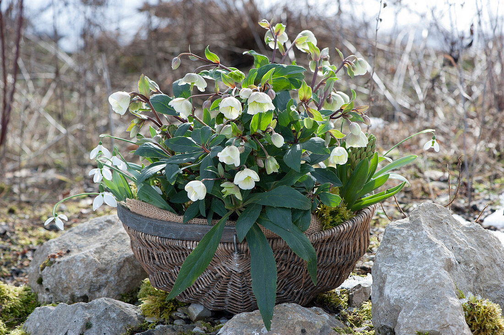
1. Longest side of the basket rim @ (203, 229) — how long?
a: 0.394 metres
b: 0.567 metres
a
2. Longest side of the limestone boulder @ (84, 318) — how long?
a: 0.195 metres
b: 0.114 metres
a
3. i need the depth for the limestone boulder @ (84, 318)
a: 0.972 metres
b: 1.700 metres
a
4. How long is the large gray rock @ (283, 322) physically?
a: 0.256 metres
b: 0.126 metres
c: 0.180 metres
c
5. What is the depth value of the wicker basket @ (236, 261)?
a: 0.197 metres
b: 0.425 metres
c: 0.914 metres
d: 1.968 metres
c
